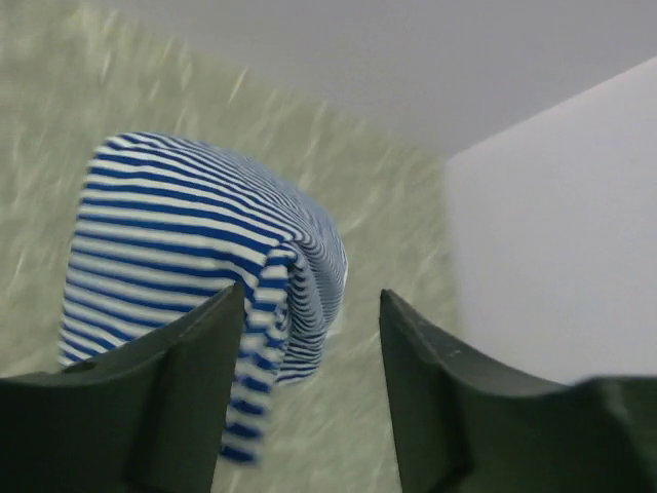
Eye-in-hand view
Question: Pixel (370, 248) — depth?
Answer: roughly 72.4cm

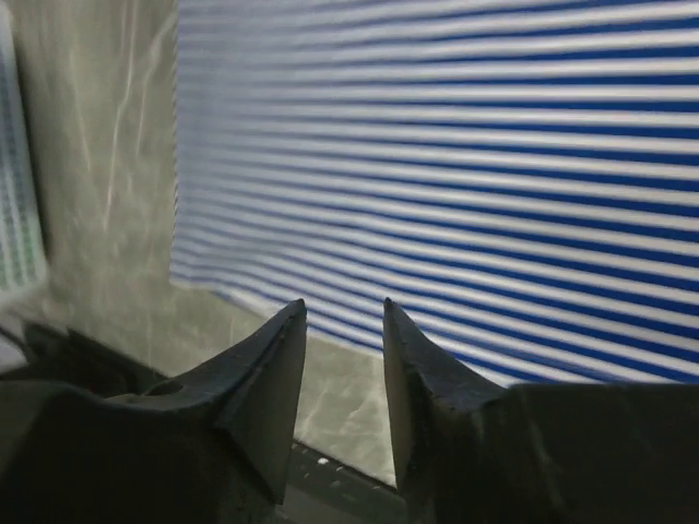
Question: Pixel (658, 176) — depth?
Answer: roughly 17.0cm

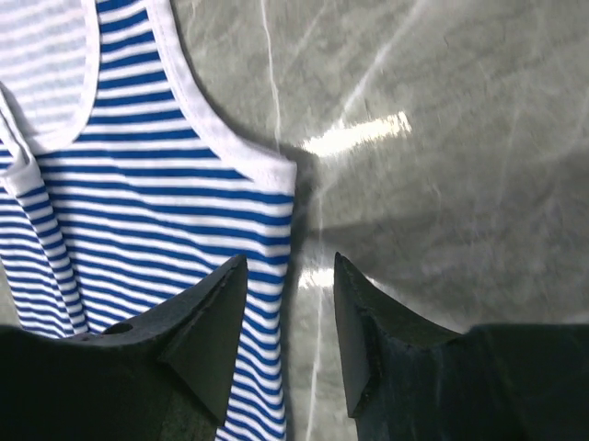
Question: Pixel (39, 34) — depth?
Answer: roughly 21.7cm

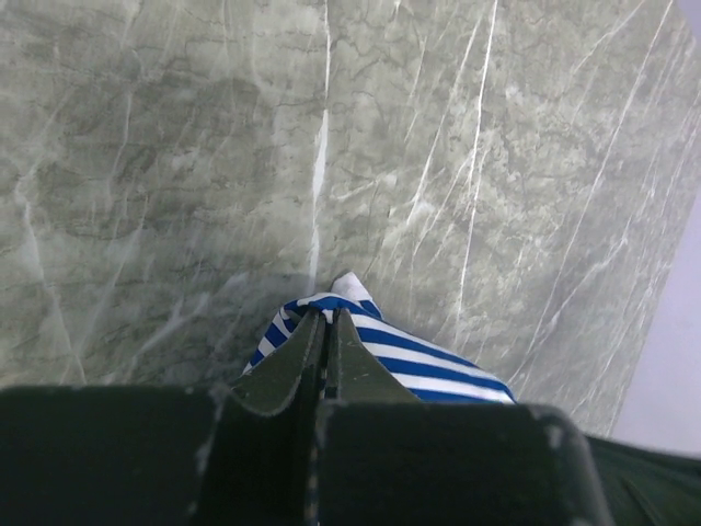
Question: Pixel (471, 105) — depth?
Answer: roughly 20.9cm

